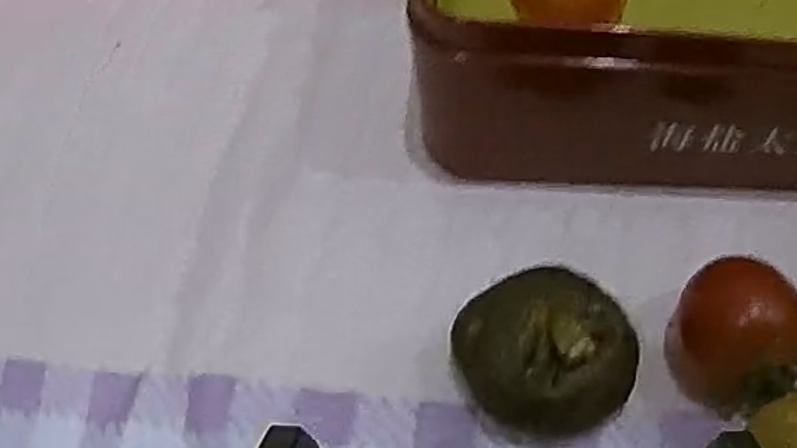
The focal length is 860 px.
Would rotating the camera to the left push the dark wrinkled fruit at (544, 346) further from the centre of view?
yes

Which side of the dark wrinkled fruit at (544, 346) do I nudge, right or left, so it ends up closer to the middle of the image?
right

